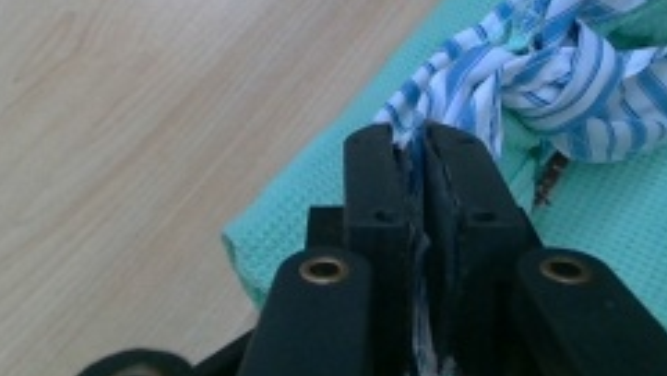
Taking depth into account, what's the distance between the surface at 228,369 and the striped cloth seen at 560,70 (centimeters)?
8.8 cm.

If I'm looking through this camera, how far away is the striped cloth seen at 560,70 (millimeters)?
119 mm.

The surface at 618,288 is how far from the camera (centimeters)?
6.6 cm.

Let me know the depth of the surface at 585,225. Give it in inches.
6.6 in.

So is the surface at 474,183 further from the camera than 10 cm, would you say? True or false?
False.

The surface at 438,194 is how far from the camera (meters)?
0.087 m.

